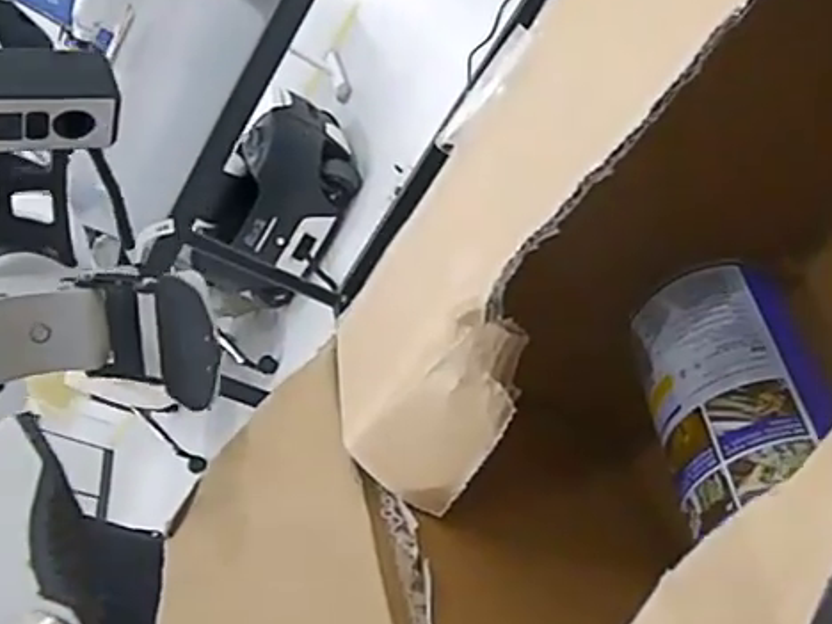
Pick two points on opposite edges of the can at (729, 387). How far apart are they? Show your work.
Actual span ~ 5.9 cm
Edge pixels: (655, 423), (806, 351)
Span in the image = sqrt((806 - 655)**2 + (423 - 351)**2) = 167 px
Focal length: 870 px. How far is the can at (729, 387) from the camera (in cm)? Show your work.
Distance from the camera = focal length * actual span / span in the image = 870 * 5.9 / 167 = 30.7 cm
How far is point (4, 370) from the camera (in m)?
0.362
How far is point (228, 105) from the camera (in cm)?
79.5
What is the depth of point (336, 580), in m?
0.254
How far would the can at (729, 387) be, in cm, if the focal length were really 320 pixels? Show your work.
Distance from the camera = focal length * actual span / span in the image = 320 * 5.9 / 167 = 11.3 cm
